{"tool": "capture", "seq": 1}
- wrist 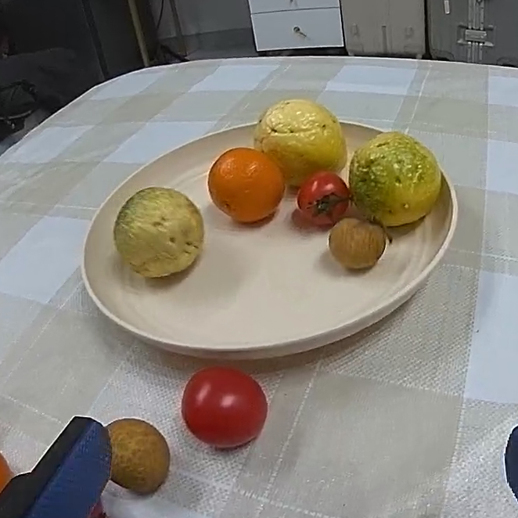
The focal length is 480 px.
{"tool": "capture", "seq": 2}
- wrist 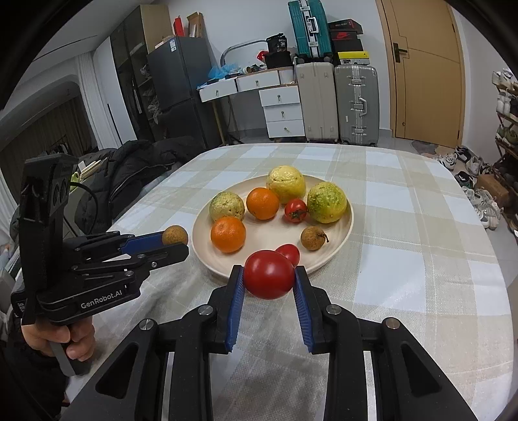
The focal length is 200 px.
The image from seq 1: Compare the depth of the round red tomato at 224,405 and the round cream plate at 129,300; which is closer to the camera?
The round red tomato.

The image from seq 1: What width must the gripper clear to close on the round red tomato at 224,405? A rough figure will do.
3 cm.

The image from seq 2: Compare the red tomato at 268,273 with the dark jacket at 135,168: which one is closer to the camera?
The red tomato.

